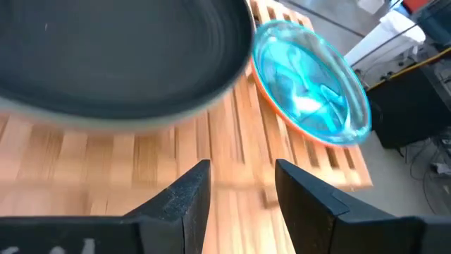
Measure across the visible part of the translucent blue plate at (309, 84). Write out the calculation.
True span ≈ 15.6 cm
Opposite edges: (264, 24), (353, 143)
Span in the image = sqrt((353 - 264)^2 + (143 - 24)^2) = 149 px
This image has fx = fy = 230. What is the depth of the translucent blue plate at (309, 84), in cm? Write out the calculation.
Distance from the camera = focal length * true span / span in the image = 230 * 15.6 / 149 = 24.1 cm
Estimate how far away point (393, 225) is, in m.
0.042
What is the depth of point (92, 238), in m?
0.035
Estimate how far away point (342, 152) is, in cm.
23.6
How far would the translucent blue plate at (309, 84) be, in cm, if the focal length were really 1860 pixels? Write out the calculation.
Distance from the camera = focal length * true span / span in the image = 1860 * 15.6 / 149 = 194.7 cm
